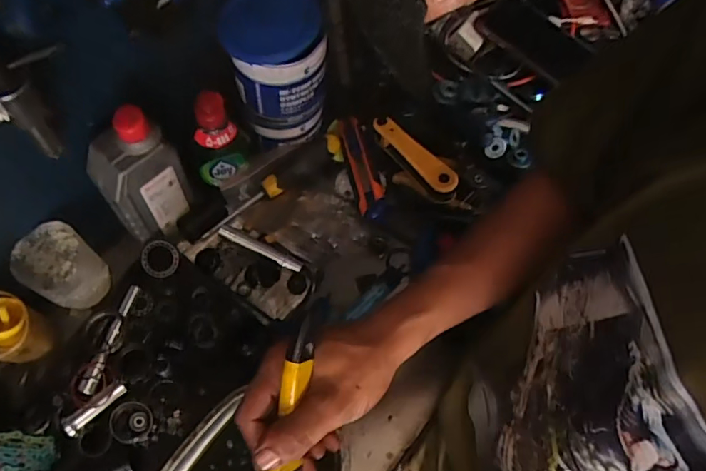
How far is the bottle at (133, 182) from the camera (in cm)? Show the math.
Endpoints: (115, 111), (188, 211)
Actual span ≈ 13.2 cm
Span in the image = √((188 − 115)² + (211 − 111)²) = 124 px
Focal length ≈ 510 px
Depth = focal length × actual span ÷ span in the image = 510 × 13.2 ÷ 124 = 54.3 cm
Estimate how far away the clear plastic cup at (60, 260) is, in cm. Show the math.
Endpoints: (26, 235), (95, 305)
Actual span ≈ 10.6 cm
Span in the image = √((95 − 26)² + (305 − 235)²) = 98 px
Depth = focal length × actual span ÷ span in the image = 510 × 10.6 ÷ 98 = 55.2 cm
